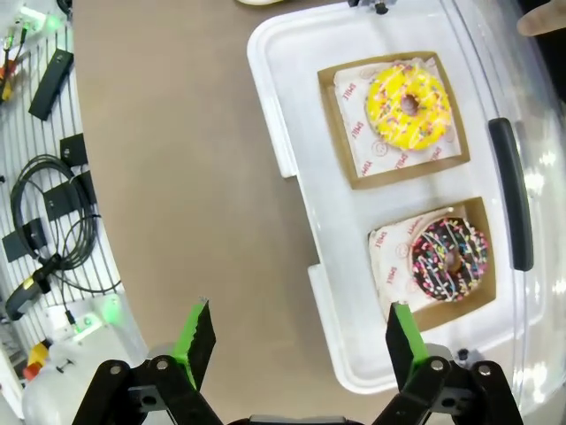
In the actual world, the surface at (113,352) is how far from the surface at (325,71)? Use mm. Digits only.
556
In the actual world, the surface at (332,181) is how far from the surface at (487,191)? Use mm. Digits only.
193
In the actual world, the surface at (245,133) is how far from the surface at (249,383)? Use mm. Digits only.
312
